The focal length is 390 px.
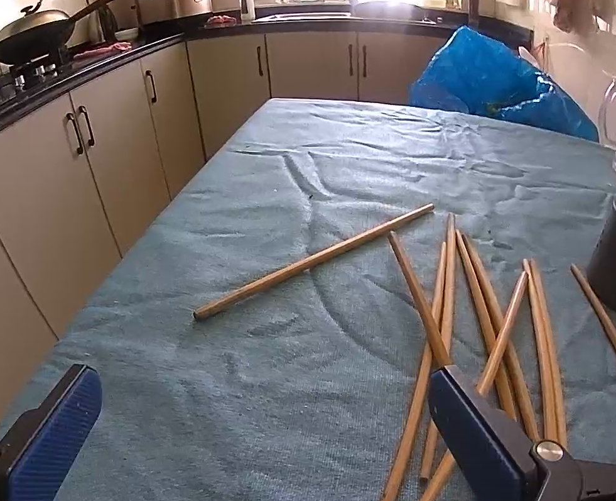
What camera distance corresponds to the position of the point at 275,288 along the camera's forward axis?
0.273 m

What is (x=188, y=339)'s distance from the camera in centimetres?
23.2

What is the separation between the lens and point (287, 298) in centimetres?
26.5

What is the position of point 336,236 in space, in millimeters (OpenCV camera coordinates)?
(24, -12, 321)

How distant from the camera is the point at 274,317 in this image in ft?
0.823

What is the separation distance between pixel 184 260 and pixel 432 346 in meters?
0.195

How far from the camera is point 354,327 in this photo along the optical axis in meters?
0.245

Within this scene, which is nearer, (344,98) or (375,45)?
(375,45)

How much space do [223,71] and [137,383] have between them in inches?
61.91

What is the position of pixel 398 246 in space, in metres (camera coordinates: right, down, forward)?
(0.069, -0.003, 0.290)

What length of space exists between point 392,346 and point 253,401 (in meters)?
0.091

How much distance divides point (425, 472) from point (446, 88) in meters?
0.797

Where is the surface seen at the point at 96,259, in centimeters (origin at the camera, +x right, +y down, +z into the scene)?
(-66.1, 2.8, 108.1)

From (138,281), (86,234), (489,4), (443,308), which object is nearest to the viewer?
(443,308)

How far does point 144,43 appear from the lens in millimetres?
1211

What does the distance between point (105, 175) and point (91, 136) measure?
0.146 meters

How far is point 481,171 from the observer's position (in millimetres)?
421

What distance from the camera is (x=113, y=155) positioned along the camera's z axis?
3.634 feet

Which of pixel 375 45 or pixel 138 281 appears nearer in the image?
pixel 138 281

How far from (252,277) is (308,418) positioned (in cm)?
12.0

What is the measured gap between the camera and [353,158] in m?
0.443

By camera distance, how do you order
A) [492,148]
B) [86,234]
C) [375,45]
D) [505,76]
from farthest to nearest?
[375,45], [86,234], [505,76], [492,148]

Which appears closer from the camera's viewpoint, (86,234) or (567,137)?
(567,137)
